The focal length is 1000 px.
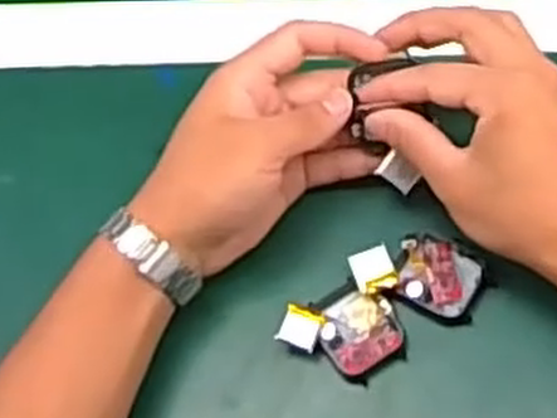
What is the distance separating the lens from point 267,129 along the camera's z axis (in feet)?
1.498

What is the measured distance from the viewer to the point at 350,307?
1.590 feet

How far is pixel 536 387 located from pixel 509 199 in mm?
98

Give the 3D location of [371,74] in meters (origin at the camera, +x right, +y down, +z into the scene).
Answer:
(0.044, -0.063, 0.478)

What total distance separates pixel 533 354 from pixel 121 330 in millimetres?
190

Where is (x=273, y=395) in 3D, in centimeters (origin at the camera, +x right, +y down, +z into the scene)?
(-0.2, 8.9, 47.7)

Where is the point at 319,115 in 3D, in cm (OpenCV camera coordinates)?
(2.0, -4.4, 47.2)

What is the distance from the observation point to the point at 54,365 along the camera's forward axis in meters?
0.439

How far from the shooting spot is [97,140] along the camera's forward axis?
1.836 feet

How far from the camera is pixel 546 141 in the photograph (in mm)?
420

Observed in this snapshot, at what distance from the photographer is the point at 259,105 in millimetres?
473

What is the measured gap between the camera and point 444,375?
18.42 inches

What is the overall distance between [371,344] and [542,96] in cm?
14.1

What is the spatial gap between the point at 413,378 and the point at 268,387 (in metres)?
0.069

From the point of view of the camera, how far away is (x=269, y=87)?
18.73 inches

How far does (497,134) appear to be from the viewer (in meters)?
0.422

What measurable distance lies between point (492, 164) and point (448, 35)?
0.071 meters

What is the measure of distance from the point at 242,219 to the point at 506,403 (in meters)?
0.151
